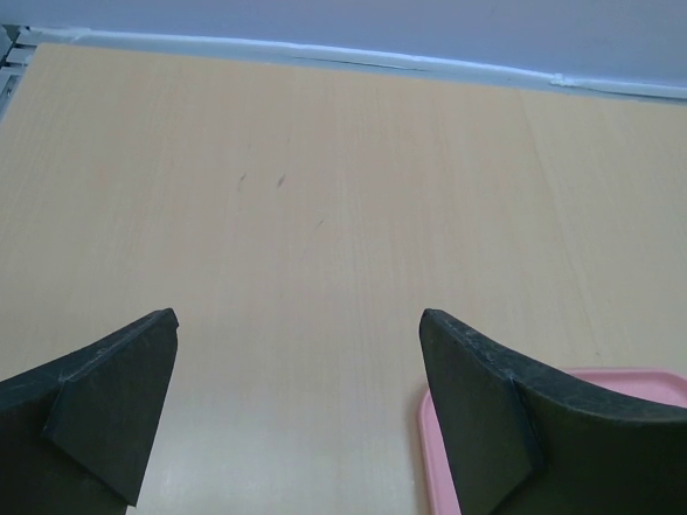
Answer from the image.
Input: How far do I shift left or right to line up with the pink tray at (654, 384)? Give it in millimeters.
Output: right 259 millimeters
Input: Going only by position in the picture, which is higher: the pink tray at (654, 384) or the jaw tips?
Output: the jaw tips
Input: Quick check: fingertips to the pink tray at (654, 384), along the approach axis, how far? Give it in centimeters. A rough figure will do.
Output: roughly 6 centimeters
